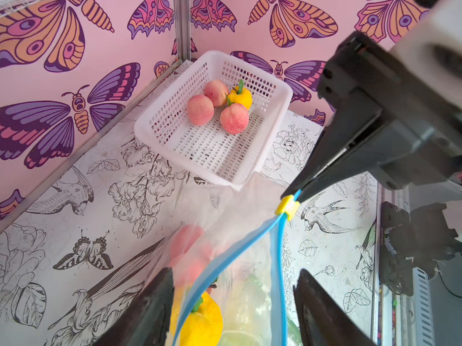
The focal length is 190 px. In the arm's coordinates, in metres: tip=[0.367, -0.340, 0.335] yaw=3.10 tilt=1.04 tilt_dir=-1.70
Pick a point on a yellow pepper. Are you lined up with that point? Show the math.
Yellow pepper: pixel (203, 320)
Where the gripper would land, going straight down: (209, 294)
Error right in the picture ≈ -0.012 m
Error up in the picture ≈ -0.025 m
Picture right, in the arm's axes = (cos(yaw), sin(yaw)) = (cos(3.10), sin(3.10)) = (-0.999, 0.042)
Picture up, in the arm's axes = (-sin(yaw), cos(yaw)) = (-0.042, -0.999)
Move = error right × picture right + error up × picture up = -0.012 × (-0.999, 0.042) + (-0.025) × (-0.042, -0.999) = (0.013, 0.024) m
New position = tip + move = (0.367, -0.340) + (0.013, 0.024) = (0.380, -0.316) m
Distance to move = √(0.013² + 0.024²) = 0.027 m
Lined up (within 0.02 m)? 0.027 ≥ 0.02, so no
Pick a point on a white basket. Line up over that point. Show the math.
White basket: pixel (171, 99)
Where the gripper would land, going straight down: (209, 294)
Error right in the picture ≈ -0.117 m
Error up in the picture ≈ 0.365 m
Picture right, in the arm's axes = (cos(yaw), sin(yaw)) = (cos(3.10), sin(3.10)) = (-0.999, 0.042)
Picture up, in the arm's axes = (-sin(yaw), cos(yaw)) = (-0.042, -0.999)
Move = error right × picture right + error up × picture up = -0.117 × (-0.999, 0.042) + 0.365 × (-0.042, -0.999) = (0.102, -0.370) m
New position = tip + move = (0.367, -0.340) + (0.102, -0.370) = (0.469, -0.710) m
Distance to move = √(0.102² + (-0.370)²) = 0.384 m
Lined up before moving (within 0.02 m)? 0.384 ≥ 0.02, so no
